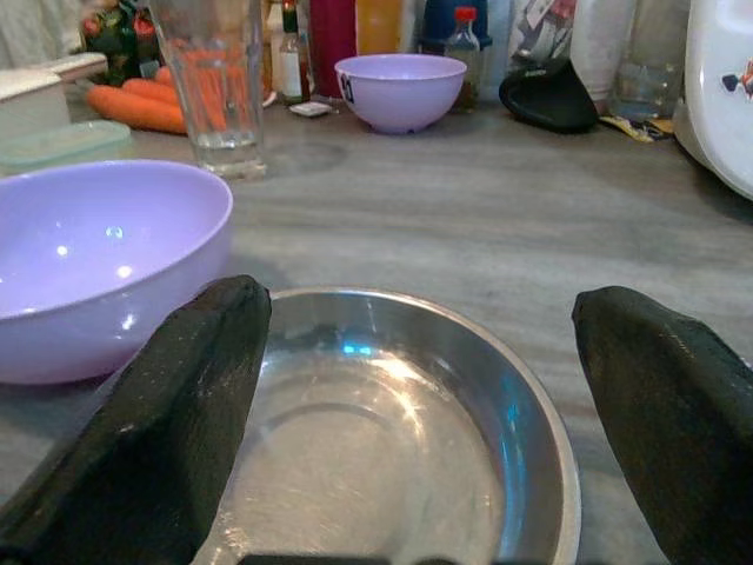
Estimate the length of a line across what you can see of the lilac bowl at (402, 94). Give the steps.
Actual span ≈ 11.4 cm
Opposite edges: (342, 94), (457, 94)
Apparent span = 457 - 342 = 115 px
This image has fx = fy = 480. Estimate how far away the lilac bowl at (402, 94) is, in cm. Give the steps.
Distance from the camera = focal length · actual span / apparent span = 480 · 11.4 / 115 = 47.6 cm
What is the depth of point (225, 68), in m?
0.347
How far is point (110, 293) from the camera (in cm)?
15.7
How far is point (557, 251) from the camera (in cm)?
29.5
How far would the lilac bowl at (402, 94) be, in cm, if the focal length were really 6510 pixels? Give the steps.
Distance from the camera = focal length · actual span / apparent span = 6510 · 11.4 / 115 = 645.3 cm
